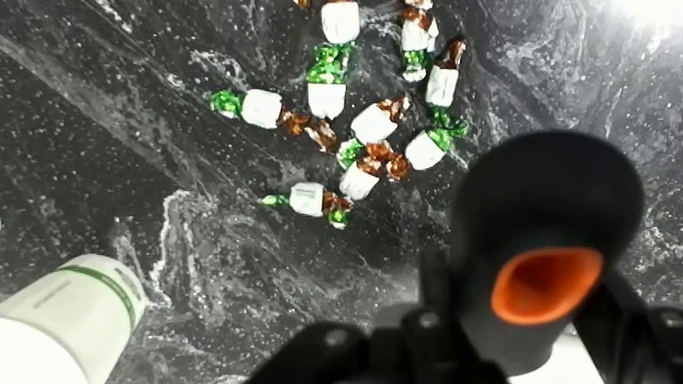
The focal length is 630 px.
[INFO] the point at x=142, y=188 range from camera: 416 mm.
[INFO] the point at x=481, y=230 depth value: 129 mm.
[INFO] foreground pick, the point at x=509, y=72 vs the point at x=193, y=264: The point at x=509, y=72.
